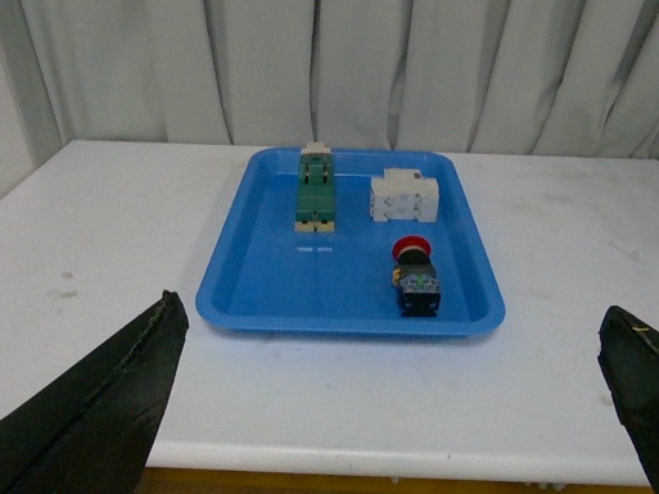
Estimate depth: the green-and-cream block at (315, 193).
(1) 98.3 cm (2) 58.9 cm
2
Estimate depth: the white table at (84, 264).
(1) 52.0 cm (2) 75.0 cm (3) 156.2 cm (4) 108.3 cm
1
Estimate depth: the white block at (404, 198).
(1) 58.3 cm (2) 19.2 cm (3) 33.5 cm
1
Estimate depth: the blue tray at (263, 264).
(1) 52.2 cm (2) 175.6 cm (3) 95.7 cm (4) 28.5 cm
1
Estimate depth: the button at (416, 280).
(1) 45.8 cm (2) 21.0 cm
1
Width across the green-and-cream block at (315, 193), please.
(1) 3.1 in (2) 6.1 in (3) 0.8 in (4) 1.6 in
4
